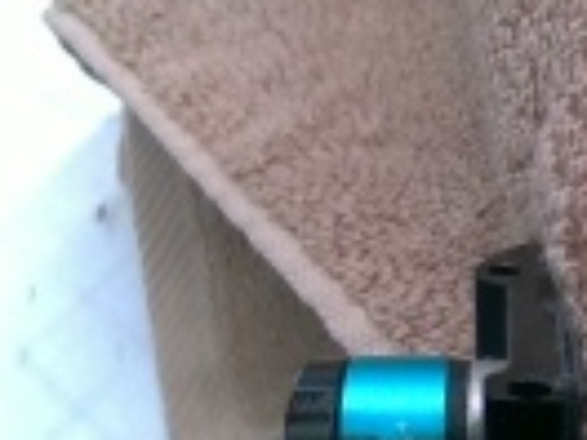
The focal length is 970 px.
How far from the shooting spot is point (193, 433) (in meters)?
0.21

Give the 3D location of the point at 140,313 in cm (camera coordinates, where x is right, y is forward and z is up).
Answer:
(-3.5, 24.1, -2.2)

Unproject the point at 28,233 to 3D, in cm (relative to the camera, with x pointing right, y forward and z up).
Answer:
(-6.5, 26.6, -0.4)

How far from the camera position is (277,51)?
0.18 metres

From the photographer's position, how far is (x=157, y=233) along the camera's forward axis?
22.7 centimetres

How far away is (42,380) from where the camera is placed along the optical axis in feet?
0.78

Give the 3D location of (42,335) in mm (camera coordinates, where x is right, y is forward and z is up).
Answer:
(-57, 244, -28)

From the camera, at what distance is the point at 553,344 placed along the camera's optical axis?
8.5 cm

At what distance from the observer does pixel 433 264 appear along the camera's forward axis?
0.15m

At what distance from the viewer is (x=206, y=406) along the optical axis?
0.21 metres

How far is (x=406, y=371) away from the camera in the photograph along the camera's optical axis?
3.42 inches

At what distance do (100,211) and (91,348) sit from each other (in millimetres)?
42

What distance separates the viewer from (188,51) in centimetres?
19.0

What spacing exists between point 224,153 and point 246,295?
0.166ft
